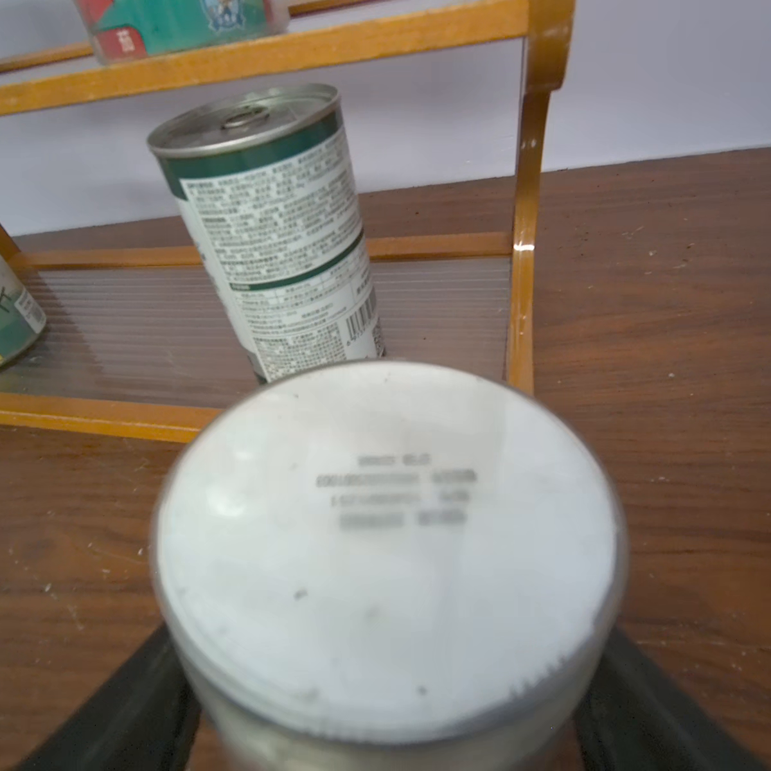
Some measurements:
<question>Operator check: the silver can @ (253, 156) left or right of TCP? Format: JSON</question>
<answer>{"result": "left"}</answer>
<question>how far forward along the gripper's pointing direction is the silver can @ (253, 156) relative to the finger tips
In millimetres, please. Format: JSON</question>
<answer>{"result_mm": 103}</answer>
